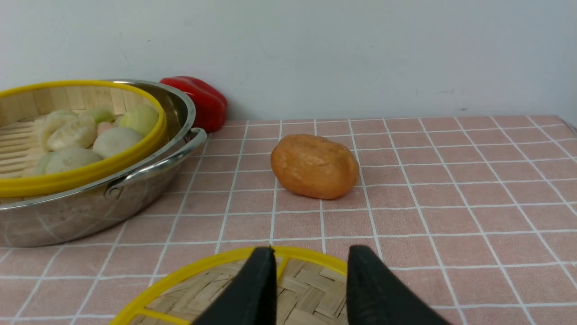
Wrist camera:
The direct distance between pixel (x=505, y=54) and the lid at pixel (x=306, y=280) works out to 40.1 cm.
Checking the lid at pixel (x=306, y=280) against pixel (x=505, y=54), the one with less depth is the lid at pixel (x=306, y=280).
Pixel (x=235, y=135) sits 54.6 cm from the camera.
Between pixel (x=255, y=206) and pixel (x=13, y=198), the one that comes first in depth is pixel (x=13, y=198).
